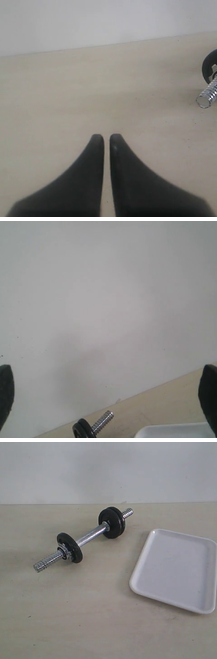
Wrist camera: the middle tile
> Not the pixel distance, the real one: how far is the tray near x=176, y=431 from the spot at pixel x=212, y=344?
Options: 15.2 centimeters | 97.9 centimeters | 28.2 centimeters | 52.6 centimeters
28.2 centimeters
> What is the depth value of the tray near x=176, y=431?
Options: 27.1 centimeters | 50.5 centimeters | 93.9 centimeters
50.5 centimeters
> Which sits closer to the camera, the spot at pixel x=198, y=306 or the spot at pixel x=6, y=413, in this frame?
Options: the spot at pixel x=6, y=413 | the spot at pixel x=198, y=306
the spot at pixel x=6, y=413
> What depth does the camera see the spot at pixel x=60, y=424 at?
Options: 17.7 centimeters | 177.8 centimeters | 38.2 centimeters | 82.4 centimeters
82.4 centimeters
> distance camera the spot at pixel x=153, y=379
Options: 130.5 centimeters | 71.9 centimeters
71.9 centimeters
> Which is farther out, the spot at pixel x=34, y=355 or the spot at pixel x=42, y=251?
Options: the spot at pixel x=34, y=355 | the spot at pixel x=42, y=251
the spot at pixel x=34, y=355
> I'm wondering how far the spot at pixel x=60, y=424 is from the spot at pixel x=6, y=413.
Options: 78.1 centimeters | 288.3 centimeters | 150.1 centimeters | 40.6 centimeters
78.1 centimeters
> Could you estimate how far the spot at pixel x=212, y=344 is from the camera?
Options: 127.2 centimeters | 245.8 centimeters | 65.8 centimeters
65.8 centimeters
